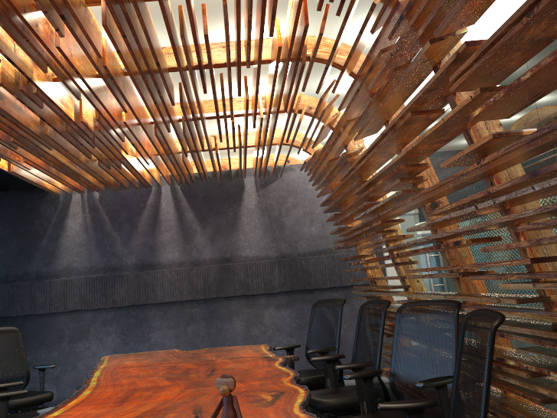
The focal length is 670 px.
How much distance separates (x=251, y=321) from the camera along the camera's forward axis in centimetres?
978

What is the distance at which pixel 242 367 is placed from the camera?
5.54 metres

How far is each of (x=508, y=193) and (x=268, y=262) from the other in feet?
21.9

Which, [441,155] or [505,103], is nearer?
[505,103]

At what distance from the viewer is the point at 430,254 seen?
8598mm

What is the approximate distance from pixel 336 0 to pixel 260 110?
1426 mm

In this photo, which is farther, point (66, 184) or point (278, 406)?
point (66, 184)

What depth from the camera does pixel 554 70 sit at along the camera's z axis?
245 centimetres

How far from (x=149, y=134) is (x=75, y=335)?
429 cm

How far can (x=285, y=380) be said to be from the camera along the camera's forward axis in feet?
15.1

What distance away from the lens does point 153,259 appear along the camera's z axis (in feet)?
32.1

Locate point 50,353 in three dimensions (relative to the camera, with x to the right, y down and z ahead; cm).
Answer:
(-316, 198, 958)

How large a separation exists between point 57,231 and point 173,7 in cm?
563

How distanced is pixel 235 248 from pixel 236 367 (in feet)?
14.5

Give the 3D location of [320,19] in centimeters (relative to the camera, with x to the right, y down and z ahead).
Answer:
(37, -161, 561)

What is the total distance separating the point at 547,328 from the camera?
11.4ft

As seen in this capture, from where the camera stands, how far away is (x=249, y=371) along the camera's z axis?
5209 millimetres

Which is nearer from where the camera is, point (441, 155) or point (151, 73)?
point (151, 73)

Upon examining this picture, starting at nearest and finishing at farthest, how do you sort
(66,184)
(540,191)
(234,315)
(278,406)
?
1. (540,191)
2. (278,406)
3. (66,184)
4. (234,315)

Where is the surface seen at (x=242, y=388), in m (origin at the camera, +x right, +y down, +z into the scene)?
(-0.23, 1.09, 4.40)

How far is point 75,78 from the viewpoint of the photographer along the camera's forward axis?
4572mm

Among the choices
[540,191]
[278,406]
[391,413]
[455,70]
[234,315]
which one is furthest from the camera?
[234,315]

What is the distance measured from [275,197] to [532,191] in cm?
718
